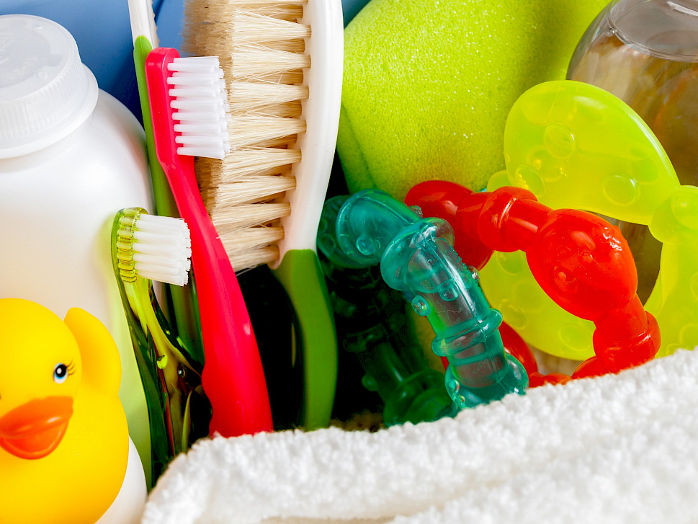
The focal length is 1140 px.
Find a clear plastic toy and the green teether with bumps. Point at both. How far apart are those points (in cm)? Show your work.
Clear plastic toy: at (426, 289), depth ~ 32.7 cm
Green teether with bumps: at (623, 188), depth ~ 33.0 cm
Difference across the image ~ 6.4 cm
Depth difference = 33.0 - 32.7 = 0.3 cm
Total distance = sqrt(difference across the image**2 + depth difference**2) = sqrt(6.4**2 + 0.3**2) = 6.4 cm
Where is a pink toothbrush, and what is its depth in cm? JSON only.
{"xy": [215, 280], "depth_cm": 32.9}
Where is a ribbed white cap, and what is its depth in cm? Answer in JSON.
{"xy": [5, 87], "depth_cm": 29.8}
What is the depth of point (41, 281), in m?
0.316
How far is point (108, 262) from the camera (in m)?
0.320
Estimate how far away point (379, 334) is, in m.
0.375
